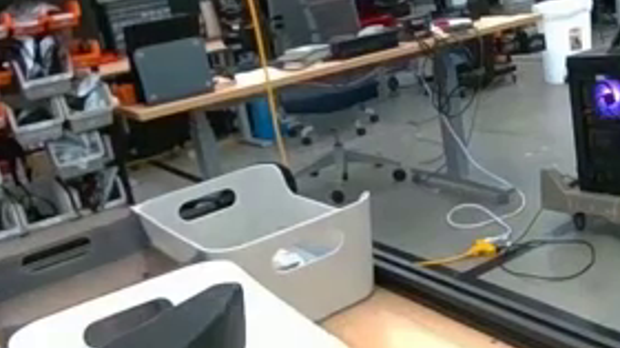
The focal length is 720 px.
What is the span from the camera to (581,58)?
2.48 m

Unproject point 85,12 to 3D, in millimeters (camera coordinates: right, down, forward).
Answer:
(-693, -502, 2289)

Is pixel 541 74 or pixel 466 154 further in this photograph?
pixel 541 74

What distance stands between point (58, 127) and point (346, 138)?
6.542 ft

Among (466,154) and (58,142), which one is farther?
(466,154)

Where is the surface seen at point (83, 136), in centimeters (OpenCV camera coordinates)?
(-69.5, -11.6, 227.4)

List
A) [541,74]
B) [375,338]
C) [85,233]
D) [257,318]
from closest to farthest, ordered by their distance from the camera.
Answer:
[257,318], [375,338], [85,233], [541,74]

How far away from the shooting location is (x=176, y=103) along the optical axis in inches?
90.59

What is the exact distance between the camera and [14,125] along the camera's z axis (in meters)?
2.15

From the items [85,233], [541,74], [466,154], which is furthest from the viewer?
[541,74]

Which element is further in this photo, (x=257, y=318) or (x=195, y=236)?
(x=195, y=236)

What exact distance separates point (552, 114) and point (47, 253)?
3620mm

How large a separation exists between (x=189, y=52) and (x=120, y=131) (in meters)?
0.34

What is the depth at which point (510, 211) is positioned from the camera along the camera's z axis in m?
2.81

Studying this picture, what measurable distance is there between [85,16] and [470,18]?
5.511 feet

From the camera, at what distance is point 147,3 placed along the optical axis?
378.5 centimetres

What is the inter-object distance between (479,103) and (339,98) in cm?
141.9

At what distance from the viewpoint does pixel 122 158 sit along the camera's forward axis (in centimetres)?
232.3

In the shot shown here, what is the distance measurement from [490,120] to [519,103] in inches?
11.94

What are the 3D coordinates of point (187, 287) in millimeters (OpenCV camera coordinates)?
(-76, 71, 458)

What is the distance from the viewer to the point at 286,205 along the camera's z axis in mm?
689

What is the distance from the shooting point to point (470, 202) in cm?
297.1

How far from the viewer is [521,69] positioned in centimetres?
455.6
